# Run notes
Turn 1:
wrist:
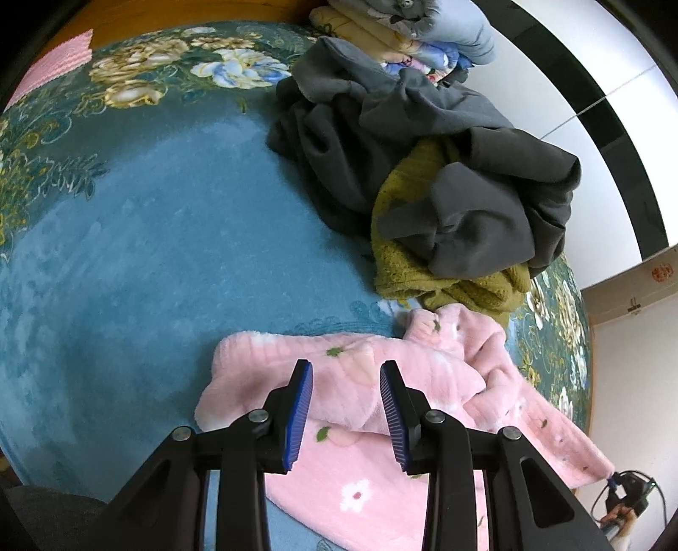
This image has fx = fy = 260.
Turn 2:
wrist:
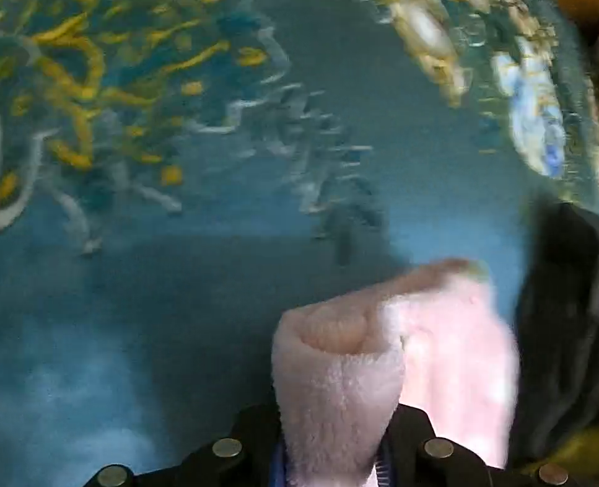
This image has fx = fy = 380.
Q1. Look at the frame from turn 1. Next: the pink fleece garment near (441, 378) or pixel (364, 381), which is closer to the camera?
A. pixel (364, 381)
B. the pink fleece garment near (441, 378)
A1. A. pixel (364, 381)

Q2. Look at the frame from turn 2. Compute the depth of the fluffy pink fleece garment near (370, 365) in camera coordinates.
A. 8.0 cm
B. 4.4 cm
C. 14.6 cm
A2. A. 8.0 cm

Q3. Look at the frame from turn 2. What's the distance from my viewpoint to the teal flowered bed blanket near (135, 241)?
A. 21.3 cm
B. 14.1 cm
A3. B. 14.1 cm

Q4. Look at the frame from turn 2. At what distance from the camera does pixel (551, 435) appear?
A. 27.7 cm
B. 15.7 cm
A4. A. 27.7 cm

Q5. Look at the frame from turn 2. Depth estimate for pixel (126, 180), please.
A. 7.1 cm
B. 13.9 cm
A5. B. 13.9 cm

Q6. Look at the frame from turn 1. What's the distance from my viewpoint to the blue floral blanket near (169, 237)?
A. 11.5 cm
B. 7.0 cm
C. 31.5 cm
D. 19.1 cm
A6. D. 19.1 cm

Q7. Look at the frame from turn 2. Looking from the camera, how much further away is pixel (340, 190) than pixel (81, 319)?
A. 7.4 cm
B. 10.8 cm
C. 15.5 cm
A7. A. 7.4 cm

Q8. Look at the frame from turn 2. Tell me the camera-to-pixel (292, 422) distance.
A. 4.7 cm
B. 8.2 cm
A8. B. 8.2 cm

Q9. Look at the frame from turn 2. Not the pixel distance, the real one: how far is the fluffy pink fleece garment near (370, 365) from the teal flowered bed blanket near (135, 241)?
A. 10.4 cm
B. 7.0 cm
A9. A. 10.4 cm

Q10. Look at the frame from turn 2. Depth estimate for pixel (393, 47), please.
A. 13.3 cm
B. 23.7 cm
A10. B. 23.7 cm

